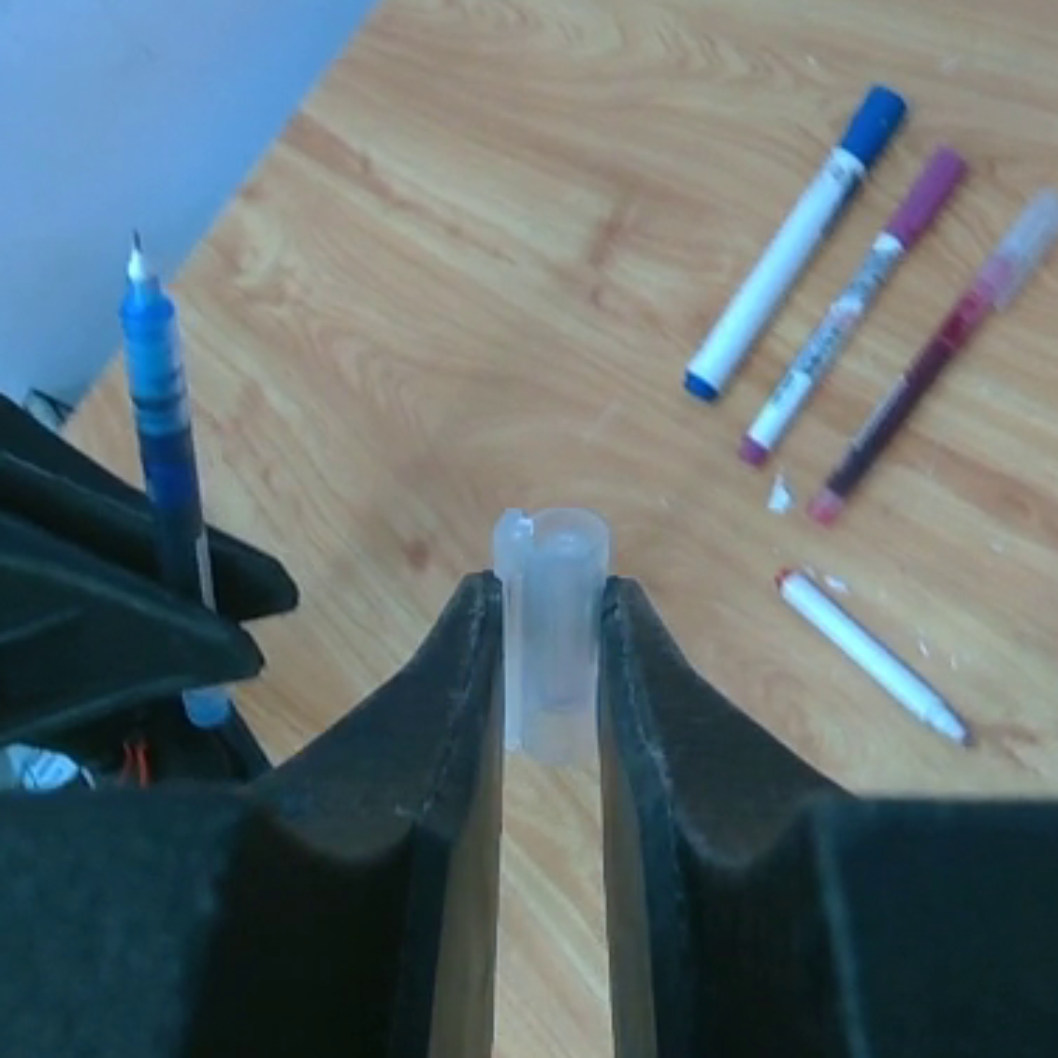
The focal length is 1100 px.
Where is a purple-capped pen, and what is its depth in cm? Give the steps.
Pixel: (944, 169)
Edges: (748, 463), (956, 153)
Span in the image = √((956 − 748)² + (463 − 153)²) = 373 px
Real span ≈ 14.0 cm
Depth = focal length × real span / span in the image = 1100 × 14.0 / 373 = 41.3 cm
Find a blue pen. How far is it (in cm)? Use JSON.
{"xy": [152, 324], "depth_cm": 17.8}
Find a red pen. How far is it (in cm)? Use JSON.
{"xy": [1050, 211], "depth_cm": 37.9}
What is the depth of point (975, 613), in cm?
34.3
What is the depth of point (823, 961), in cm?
3.6
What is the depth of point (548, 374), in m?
0.492
